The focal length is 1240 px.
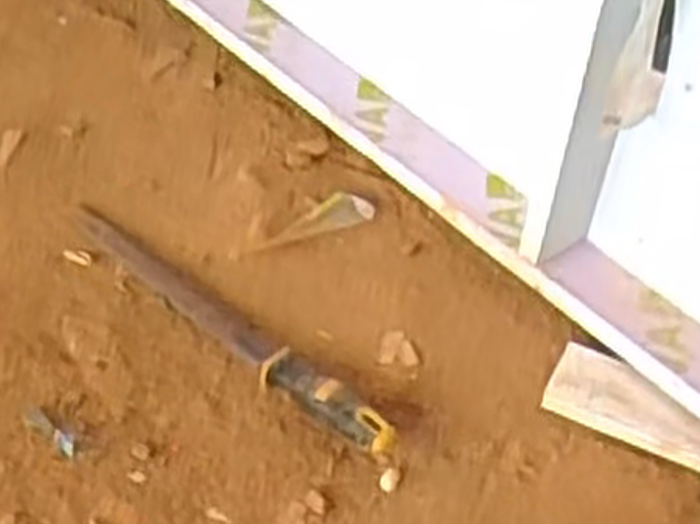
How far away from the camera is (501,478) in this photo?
0.896 meters

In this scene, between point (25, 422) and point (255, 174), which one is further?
point (255, 174)

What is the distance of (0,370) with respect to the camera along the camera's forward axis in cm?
88.4

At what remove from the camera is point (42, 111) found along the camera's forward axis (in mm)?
1116

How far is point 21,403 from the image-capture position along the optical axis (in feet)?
2.828

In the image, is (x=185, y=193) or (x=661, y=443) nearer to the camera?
(x=661, y=443)

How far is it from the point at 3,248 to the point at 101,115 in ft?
0.622

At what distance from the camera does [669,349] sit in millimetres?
948

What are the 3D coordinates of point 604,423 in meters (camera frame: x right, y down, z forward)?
(0.188, 0.120, 0.936)

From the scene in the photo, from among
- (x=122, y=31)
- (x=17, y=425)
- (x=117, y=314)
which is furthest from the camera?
(x=122, y=31)

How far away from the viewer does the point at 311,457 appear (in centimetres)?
87.7

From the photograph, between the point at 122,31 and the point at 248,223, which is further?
the point at 122,31

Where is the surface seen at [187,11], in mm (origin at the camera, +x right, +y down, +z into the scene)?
(-156, -239, 1192)

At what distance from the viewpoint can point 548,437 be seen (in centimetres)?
92.6

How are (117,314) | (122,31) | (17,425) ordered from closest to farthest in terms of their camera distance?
1. (17,425)
2. (117,314)
3. (122,31)

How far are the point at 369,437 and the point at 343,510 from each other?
0.060 meters

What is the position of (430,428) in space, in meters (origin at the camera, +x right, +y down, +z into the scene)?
(0.059, 0.123, 0.919)

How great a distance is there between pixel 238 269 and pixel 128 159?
0.171 metres

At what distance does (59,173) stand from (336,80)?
0.846ft

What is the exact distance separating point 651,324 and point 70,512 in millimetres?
458

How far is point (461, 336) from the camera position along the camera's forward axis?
0.977 m

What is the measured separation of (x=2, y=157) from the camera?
1.057 meters

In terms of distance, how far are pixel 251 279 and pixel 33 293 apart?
172 mm
